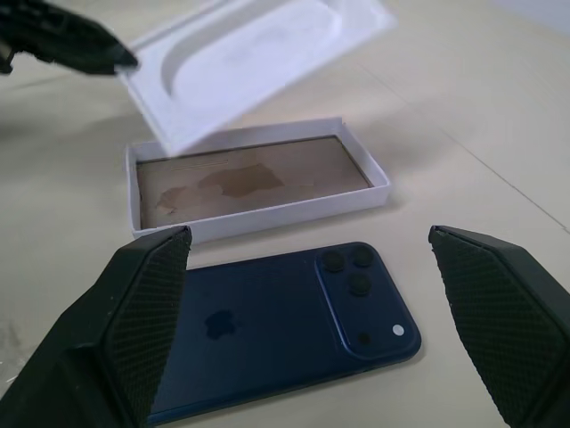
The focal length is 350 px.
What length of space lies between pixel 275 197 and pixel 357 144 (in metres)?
0.085

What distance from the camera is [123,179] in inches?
10.00

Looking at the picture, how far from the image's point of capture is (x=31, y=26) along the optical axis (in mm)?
221

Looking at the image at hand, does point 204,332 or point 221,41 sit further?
point 221,41

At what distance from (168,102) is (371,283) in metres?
0.170

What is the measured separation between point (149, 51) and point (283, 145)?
12.0cm

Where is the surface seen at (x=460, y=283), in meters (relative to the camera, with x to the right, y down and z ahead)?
(0.044, 0.017, 0.086)

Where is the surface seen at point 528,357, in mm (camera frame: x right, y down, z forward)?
(45, 26, 63)

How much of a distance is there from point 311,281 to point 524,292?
0.137 metres

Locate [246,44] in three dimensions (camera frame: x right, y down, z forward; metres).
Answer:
(-0.023, -0.114, 0.236)

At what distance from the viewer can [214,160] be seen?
27.3cm

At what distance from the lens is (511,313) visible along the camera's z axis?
0.067 metres

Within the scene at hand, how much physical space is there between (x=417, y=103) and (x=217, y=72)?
21.6 centimetres

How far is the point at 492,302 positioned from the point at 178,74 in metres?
0.231

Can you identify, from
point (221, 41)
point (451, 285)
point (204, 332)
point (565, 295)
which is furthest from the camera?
point (221, 41)

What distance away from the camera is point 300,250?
21.8 centimetres

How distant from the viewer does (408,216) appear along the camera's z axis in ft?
0.790

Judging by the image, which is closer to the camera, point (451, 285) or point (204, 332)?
point (451, 285)

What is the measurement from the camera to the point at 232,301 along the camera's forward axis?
0.612 feet

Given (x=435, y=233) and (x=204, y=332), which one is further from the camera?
(x=204, y=332)

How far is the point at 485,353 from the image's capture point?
7.6cm

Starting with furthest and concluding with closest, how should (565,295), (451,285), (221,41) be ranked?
(221,41) → (451,285) → (565,295)

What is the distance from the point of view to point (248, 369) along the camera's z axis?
0.164 meters
